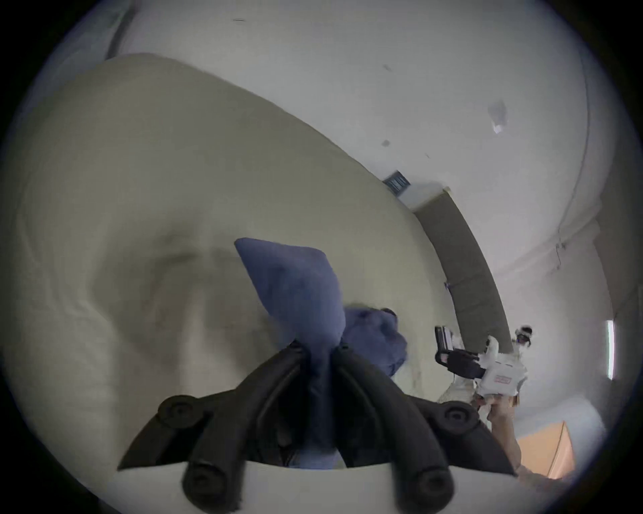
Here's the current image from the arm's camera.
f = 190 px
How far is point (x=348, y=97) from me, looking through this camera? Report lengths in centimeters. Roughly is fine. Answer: 67 centimeters
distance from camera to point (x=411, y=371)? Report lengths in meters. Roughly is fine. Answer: 0.42 meters
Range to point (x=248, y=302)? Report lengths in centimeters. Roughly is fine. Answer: 24 centimeters
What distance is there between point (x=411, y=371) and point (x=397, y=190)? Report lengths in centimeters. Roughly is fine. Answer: 115 centimeters
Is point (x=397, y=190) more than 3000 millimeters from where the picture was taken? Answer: no
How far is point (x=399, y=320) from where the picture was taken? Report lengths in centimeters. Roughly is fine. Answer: 48 centimeters
